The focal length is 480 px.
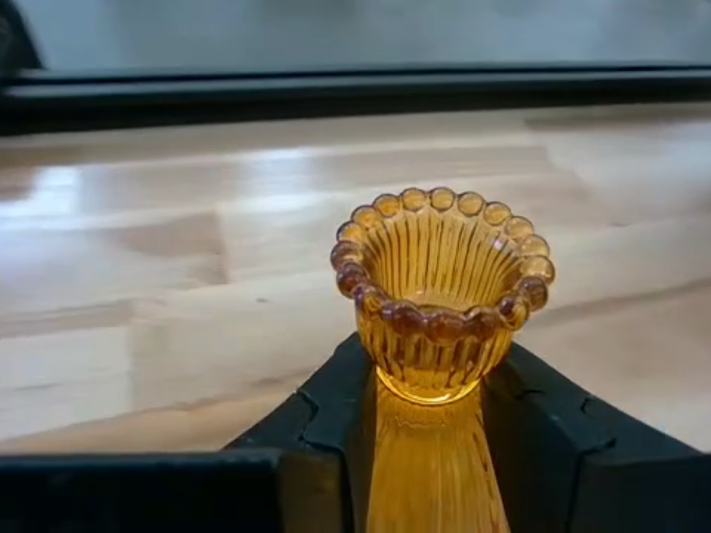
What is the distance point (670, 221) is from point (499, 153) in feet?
0.312

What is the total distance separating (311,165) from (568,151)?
14.4 cm

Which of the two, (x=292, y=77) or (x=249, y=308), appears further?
(x=292, y=77)

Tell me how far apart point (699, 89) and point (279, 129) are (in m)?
0.292

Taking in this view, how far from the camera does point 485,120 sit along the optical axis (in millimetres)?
269

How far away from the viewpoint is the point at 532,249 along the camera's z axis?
8.4 cm

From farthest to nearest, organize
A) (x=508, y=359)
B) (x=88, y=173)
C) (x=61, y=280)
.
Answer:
1. (x=88, y=173)
2. (x=61, y=280)
3. (x=508, y=359)

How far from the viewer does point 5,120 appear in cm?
21.4

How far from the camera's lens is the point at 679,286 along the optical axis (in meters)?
0.212

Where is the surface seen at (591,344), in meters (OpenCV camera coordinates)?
(0.096, 0.032, 0.188)

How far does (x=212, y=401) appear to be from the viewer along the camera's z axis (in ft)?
0.520

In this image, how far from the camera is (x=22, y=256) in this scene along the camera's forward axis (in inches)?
7.17

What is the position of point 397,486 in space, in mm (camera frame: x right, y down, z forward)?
(9, 49, 106)

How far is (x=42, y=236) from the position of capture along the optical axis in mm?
188

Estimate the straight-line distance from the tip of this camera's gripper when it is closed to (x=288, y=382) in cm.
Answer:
7.2

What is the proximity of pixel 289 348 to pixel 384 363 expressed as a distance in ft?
0.303

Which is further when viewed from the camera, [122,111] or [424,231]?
[122,111]

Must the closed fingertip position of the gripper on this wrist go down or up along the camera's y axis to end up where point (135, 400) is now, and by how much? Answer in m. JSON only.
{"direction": "down", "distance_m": 0.023}

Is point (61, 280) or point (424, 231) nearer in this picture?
point (424, 231)

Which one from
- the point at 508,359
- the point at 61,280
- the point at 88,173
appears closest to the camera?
the point at 508,359

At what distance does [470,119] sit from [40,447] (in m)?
0.242

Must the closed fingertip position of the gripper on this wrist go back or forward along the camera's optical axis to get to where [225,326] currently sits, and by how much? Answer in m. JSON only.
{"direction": "forward", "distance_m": 0.067}

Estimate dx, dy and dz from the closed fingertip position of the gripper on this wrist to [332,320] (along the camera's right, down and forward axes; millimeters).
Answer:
(-25, 0, 73)

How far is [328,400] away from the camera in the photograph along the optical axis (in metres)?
0.073

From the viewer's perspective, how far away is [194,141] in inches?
9.01

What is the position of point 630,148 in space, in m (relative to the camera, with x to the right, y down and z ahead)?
(0.162, -0.070, 0.273)

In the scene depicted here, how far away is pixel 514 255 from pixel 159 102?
199mm
